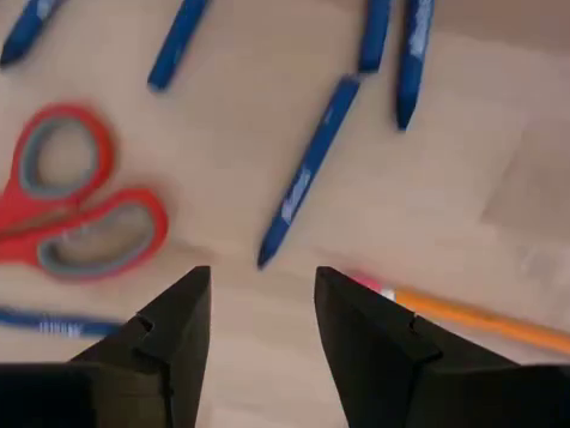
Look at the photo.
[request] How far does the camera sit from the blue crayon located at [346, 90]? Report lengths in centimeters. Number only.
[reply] 14.5
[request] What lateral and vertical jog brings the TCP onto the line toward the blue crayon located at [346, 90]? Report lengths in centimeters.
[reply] right: 3.3, up: 4.8
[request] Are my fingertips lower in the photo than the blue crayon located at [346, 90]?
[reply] yes
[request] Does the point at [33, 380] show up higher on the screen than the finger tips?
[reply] no
